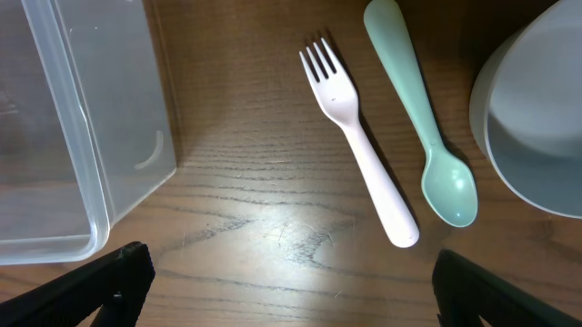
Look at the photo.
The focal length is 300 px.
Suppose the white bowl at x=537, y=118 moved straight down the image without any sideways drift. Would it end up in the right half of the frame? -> yes
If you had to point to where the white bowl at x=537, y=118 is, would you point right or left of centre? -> right
